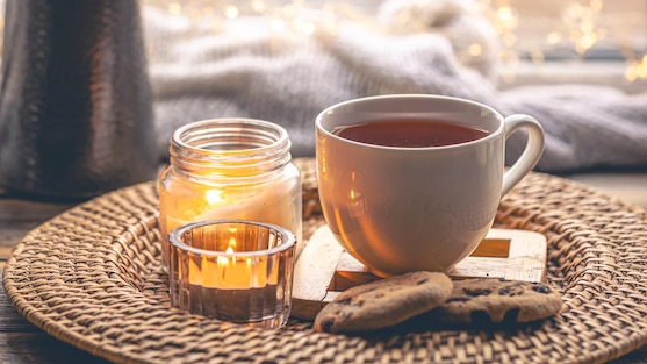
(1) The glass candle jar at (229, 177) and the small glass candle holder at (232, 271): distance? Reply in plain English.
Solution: Close to 8.3 centimetres.
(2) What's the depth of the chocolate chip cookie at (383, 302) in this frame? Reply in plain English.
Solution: 71.5 centimetres from the camera.
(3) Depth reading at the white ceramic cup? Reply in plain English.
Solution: Somewhere near 73.7 centimetres.
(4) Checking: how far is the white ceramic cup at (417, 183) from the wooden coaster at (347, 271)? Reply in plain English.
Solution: 8.2 centimetres
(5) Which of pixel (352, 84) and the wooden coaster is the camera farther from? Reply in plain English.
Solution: Pixel (352, 84), it's more distant.
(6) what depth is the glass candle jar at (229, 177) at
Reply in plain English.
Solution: 81.6 centimetres, roughly.
